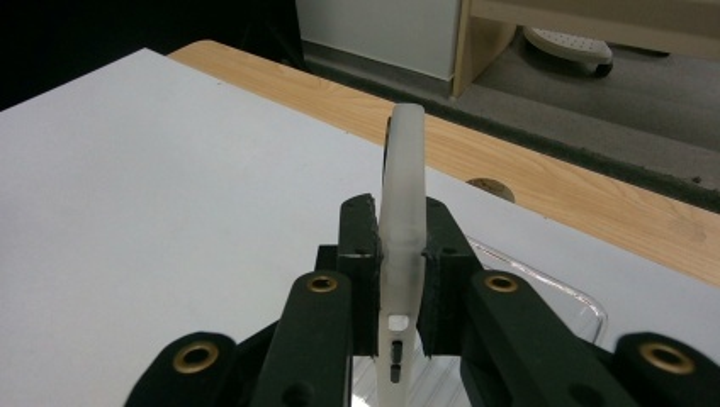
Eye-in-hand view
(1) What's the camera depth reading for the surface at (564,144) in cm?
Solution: 124.4 cm
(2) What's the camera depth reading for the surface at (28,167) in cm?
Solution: 38.0 cm
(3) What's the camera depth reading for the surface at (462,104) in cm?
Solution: 145.3 cm
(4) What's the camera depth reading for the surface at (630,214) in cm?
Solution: 30.2 cm
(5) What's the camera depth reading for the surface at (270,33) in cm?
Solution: 146.6 cm
